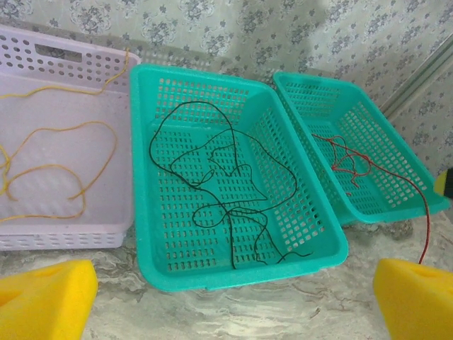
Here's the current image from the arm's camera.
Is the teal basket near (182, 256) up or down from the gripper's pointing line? Go down.
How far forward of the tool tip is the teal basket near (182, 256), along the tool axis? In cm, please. Something like 22.3 centimetres.
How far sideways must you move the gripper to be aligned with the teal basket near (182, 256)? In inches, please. Looks like 2.7 inches left.
